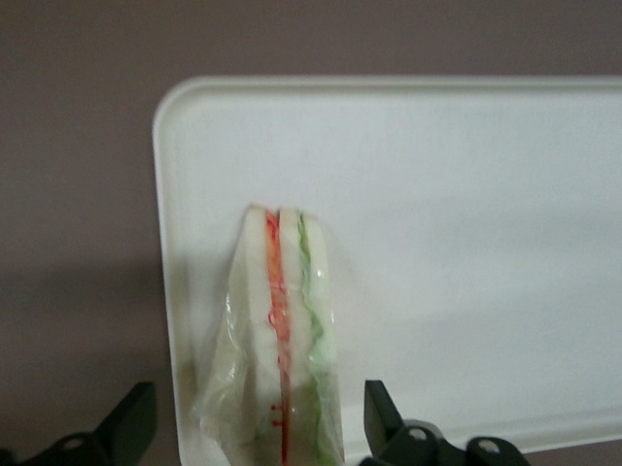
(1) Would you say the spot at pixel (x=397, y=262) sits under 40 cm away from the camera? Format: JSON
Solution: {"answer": true}
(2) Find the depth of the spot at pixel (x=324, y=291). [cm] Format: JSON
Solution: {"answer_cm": 23.4}
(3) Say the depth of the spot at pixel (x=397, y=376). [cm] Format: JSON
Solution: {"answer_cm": 27.0}
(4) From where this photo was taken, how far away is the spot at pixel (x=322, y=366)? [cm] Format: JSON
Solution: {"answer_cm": 20.5}
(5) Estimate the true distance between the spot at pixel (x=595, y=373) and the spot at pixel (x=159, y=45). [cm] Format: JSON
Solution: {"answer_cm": 39.9}
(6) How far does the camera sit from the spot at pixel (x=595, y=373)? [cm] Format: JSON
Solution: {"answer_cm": 29.5}
